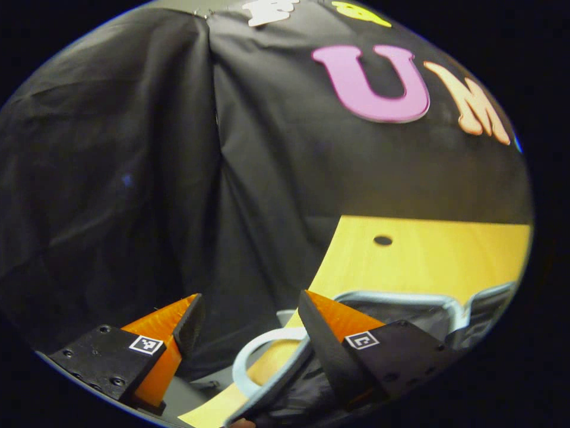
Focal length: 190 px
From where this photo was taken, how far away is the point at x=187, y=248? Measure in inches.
22.8 inches

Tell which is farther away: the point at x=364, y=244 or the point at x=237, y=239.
the point at x=237, y=239

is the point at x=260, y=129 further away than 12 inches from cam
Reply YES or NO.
YES

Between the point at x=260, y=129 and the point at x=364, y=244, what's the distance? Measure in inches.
17.9 inches

